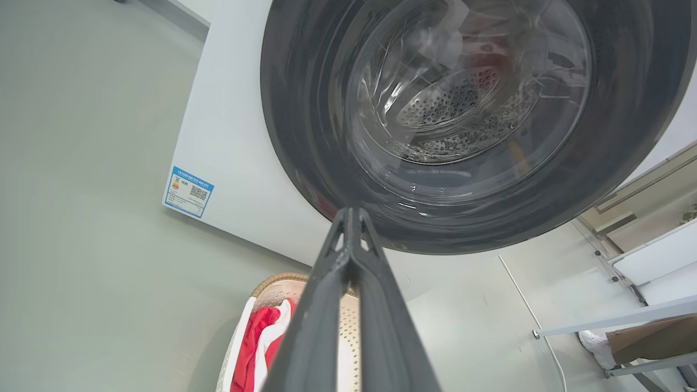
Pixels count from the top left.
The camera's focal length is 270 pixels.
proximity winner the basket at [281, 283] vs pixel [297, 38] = pixel [297, 38]
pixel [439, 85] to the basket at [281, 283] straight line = 0.383 meters
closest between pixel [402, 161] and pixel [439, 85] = pixel [439, 85]
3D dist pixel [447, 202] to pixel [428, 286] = 0.274 meters
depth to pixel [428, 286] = 0.626 meters
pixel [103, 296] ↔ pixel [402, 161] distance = 0.508 meters
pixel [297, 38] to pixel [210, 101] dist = 0.164 meters
